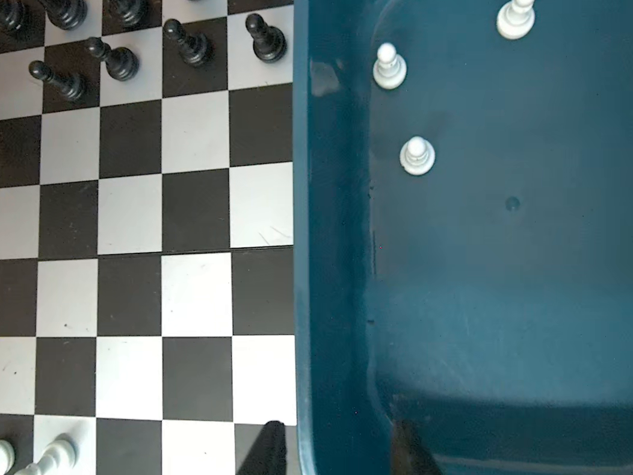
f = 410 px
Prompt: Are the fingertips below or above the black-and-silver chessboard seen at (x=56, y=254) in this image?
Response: below

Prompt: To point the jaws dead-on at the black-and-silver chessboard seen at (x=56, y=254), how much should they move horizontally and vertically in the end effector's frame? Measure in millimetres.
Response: 141 to the left, 25 down

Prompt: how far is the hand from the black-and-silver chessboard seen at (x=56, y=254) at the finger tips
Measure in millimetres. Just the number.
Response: 184

